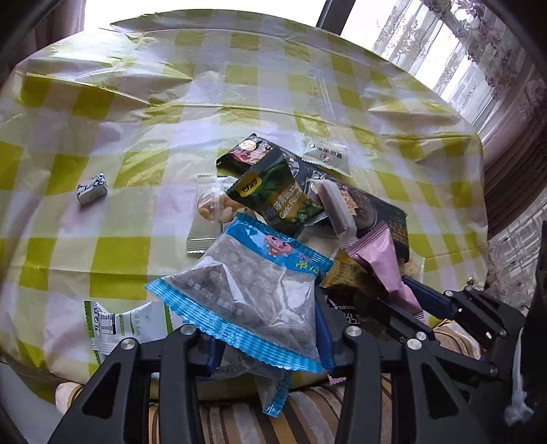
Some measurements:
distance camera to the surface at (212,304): 8 centimetres
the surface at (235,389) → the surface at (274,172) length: 16 centimetres
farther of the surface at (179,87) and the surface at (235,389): the surface at (179,87)
